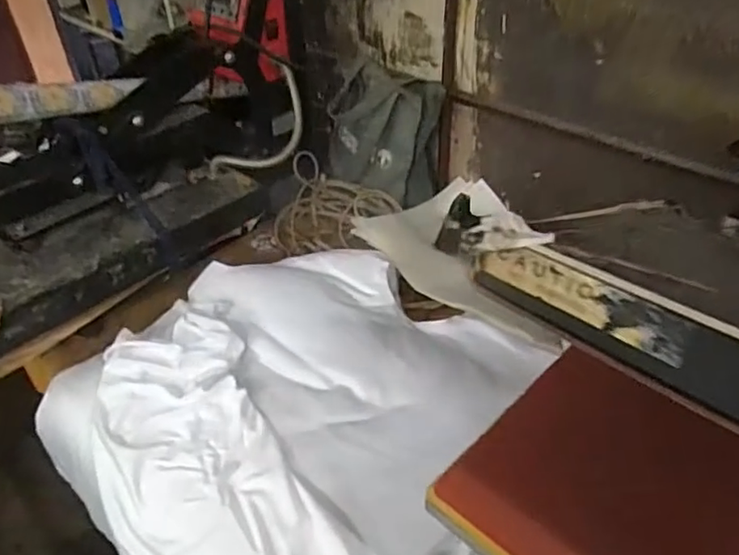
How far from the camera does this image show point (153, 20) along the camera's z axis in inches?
52.49

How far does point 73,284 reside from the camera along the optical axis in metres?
0.810

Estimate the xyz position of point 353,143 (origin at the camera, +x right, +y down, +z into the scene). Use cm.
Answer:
(-3.2, -26.8, 120.3)

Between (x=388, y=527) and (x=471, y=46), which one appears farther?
(x=471, y=46)

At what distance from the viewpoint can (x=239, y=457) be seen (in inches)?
28.89

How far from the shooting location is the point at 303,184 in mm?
1186

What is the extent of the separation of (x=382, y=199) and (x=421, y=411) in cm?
51.8

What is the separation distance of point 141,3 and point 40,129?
1.908 ft

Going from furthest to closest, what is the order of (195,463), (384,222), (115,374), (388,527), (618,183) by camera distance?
(384,222)
(618,183)
(115,374)
(195,463)
(388,527)

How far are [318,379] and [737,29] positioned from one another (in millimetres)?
732

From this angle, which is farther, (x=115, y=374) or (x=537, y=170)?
(x=537, y=170)

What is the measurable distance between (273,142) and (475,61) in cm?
40.8

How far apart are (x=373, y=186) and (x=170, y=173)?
1.230 feet

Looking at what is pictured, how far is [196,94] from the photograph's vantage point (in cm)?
105.0

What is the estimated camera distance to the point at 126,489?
722 millimetres

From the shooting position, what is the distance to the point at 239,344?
86.3 cm

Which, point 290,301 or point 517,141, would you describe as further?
point 517,141

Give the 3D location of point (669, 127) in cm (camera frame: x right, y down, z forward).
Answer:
(45.3, -22.7, 90.7)

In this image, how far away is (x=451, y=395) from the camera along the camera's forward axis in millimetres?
782

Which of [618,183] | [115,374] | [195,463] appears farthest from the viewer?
[618,183]

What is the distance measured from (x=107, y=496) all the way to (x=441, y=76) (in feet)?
2.971

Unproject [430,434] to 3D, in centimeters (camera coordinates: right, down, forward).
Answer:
(7.6, 19.4, 74.4)

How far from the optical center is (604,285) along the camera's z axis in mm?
326
